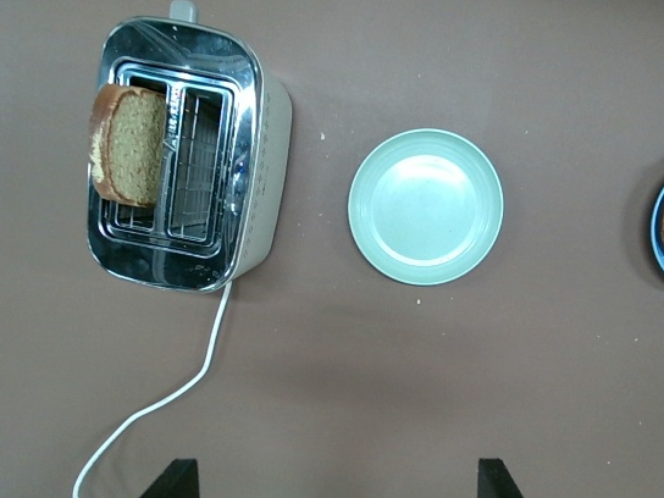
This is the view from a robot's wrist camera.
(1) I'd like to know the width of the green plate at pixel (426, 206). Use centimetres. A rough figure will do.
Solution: 20
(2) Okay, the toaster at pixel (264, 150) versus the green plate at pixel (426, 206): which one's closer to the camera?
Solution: toaster
